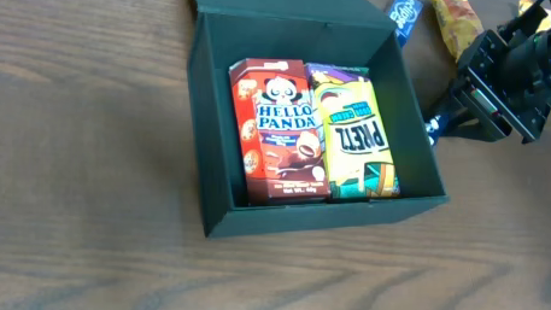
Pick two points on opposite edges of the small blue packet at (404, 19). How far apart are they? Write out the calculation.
True span ~ 3.7 cm
Endpoints: (388, 11), (414, 24)
Span in pixels = sqrt((414 - 388)**2 + (24 - 11)**2) = 29 px
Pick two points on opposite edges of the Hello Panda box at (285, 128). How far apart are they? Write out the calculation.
True span ~ 7.0 cm
Endpoints: (241, 136), (316, 124)
Span in pixels = sqrt((316 - 241)**2 + (136 - 124)**2) = 76 px
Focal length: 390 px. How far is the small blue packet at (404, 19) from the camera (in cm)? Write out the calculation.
Depth = focal length * true span / span in pixels = 390 * 3.7 / 29 = 49.8 cm
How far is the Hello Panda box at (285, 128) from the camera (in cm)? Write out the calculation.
Depth = focal length * true span / span in pixels = 390 * 7.0 / 76 = 35.9 cm
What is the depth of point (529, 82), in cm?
34.1
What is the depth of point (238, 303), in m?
0.339
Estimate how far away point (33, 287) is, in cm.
30.2
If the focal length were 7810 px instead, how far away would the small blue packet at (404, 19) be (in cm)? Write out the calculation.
Depth = focal length * true span / span in pixels = 7810 * 3.7 / 29 = 996.4 cm
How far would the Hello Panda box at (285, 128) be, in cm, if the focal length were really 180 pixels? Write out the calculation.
Depth = focal length * true span / span in pixels = 180 * 7.0 / 76 = 16.6 cm
